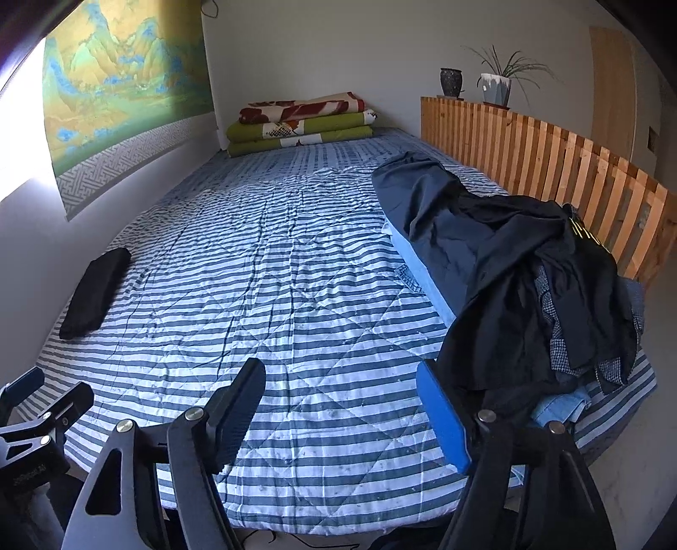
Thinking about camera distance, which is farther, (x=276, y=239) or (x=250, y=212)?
(x=250, y=212)

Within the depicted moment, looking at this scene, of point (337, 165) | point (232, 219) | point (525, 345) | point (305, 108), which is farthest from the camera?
point (305, 108)

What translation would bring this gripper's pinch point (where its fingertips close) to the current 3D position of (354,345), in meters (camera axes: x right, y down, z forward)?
(0.017, 0.036, 0.215)

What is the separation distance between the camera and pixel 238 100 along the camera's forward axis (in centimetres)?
145.2

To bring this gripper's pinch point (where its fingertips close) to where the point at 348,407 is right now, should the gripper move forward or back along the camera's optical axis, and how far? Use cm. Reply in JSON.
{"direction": "forward", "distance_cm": 15.0}

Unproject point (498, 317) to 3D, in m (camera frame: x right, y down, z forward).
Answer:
(0.174, 0.029, 0.248)

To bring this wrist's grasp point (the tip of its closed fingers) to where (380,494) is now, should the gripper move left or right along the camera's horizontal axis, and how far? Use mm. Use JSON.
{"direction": "right", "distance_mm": 38}

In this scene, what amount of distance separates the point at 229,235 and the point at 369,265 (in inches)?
14.67

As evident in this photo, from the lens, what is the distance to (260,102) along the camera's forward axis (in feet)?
4.909

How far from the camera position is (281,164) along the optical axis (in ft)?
3.541

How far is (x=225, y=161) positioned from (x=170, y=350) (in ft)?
4.784

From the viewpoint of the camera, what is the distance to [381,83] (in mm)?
1458

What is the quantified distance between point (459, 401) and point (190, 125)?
2111 millimetres

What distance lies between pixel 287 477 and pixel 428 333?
25.9 cm

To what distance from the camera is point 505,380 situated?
0.214 m

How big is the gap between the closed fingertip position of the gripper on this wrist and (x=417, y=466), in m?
0.188

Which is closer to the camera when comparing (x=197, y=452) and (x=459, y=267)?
(x=197, y=452)

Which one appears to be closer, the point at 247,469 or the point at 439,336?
the point at 247,469

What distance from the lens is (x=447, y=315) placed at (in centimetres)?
34.9

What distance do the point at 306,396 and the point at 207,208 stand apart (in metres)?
0.749

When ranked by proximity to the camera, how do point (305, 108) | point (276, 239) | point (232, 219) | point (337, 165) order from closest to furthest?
point (276, 239), point (232, 219), point (337, 165), point (305, 108)

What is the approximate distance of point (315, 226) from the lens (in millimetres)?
587

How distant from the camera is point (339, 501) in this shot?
0.647 ft

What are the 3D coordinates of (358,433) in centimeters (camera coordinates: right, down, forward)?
(1.9, 15.5, 25.5)

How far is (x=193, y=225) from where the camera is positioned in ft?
2.262

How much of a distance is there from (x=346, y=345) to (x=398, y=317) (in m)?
0.089

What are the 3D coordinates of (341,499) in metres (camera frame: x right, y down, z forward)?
(0.000, 0.209, 0.199)
